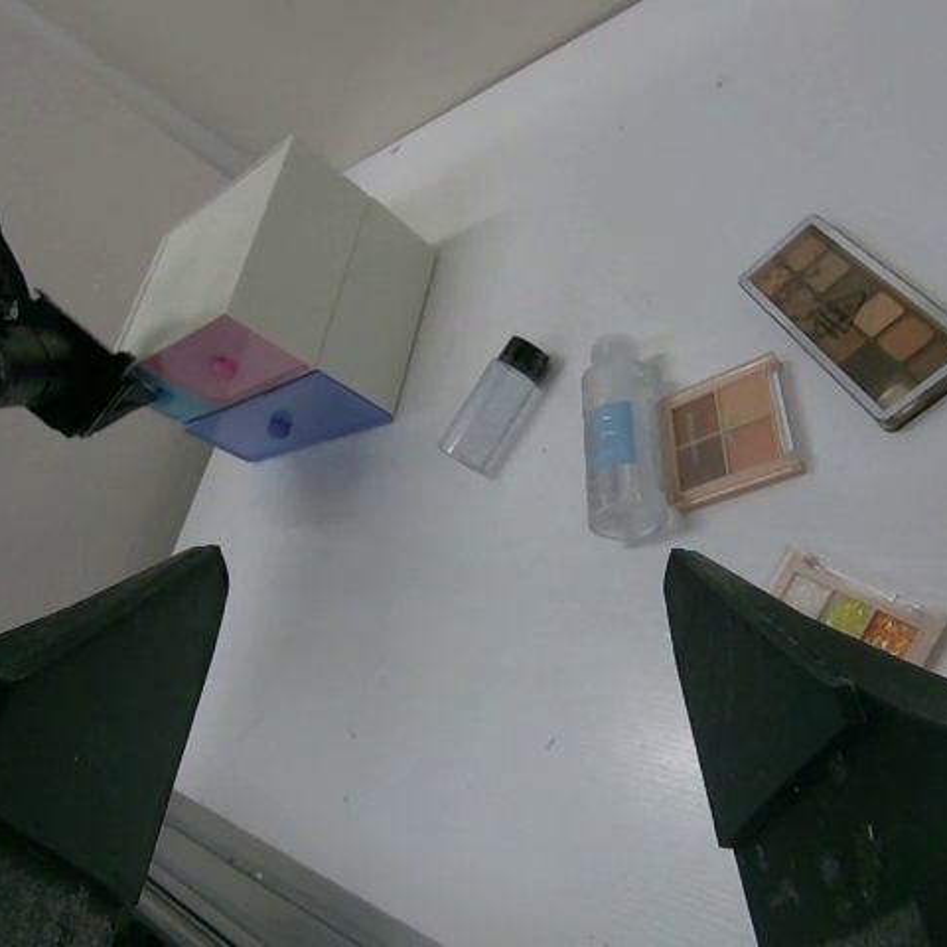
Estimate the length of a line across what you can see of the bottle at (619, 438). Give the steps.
Real span ≈ 3.7 cm
Edges: (586, 440), (657, 437)
Apparent span = √((657 - 586)² + (440 - 437)²) = 71 px
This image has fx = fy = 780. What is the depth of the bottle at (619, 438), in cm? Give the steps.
Distance from the camera = focal length × real span / apparent span = 780 × 3.7 / 71 = 40.6 cm
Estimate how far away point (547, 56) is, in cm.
72.0
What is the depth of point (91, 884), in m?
0.10
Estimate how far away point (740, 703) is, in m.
0.11
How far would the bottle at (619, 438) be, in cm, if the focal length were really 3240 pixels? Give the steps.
Distance from the camera = focal length × real span / apparent span = 3240 × 3.7 / 71 = 168.8 cm
